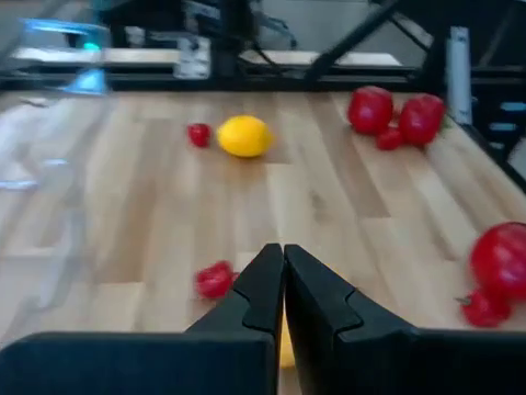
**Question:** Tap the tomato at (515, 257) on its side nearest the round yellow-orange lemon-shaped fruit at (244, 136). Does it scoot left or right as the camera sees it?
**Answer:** Right

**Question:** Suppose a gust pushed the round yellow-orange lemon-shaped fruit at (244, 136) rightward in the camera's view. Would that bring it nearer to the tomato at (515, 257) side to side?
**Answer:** Yes

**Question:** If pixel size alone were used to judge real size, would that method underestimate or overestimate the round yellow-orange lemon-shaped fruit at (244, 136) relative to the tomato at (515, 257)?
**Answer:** Underestimate

